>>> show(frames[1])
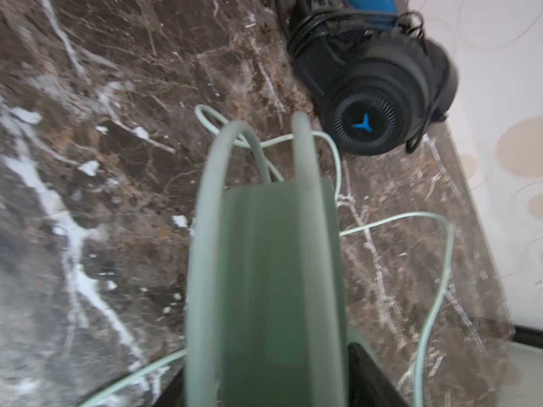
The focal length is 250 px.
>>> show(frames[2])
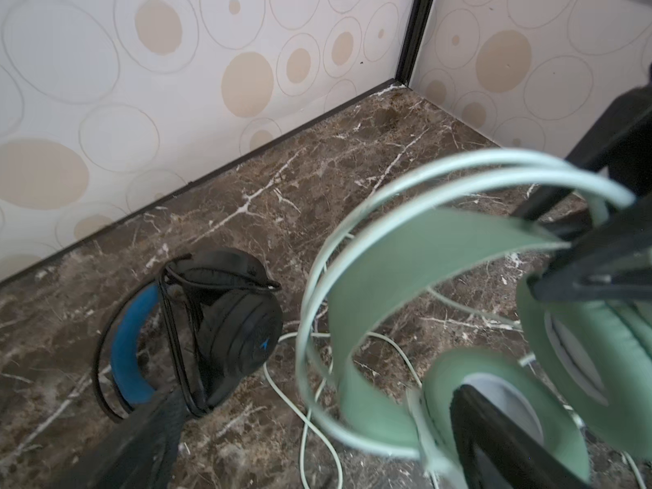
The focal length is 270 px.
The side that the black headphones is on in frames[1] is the right.
